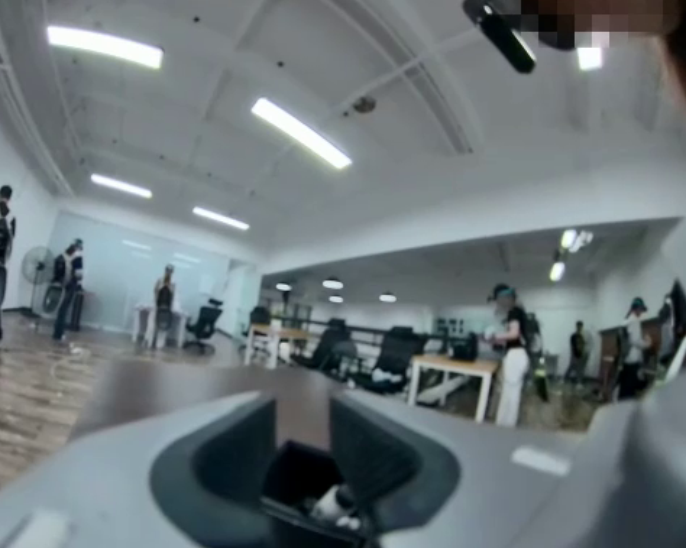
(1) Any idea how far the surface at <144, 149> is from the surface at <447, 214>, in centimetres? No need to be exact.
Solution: About 532 centimetres, straight-line.
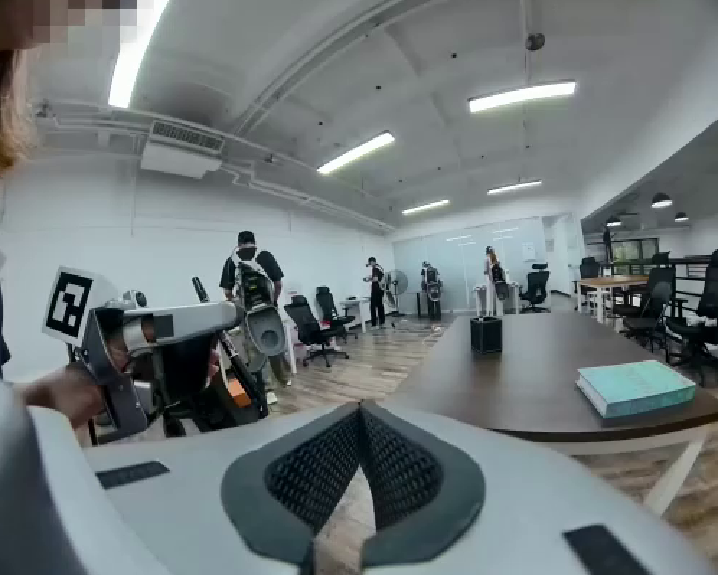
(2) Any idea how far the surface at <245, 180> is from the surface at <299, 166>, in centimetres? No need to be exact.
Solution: About 126 centimetres, straight-line.
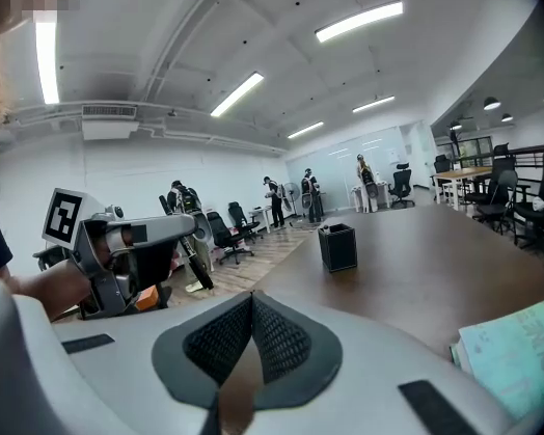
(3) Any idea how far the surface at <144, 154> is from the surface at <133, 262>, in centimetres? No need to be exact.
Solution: About 375 centimetres, straight-line.
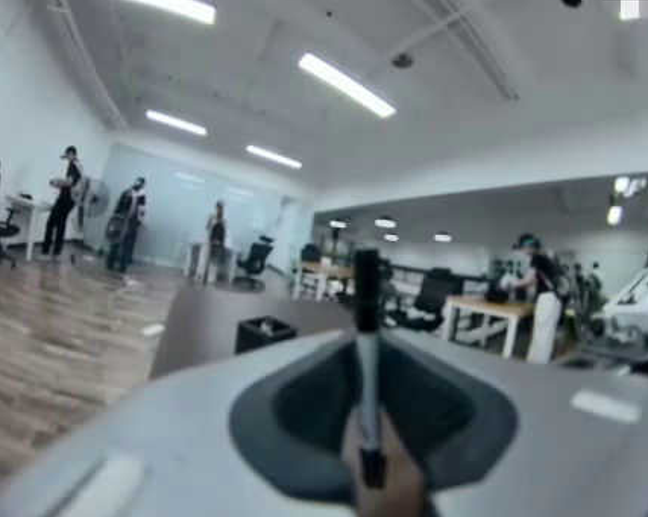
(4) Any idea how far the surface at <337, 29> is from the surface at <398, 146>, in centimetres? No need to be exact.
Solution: About 227 centimetres, straight-line.
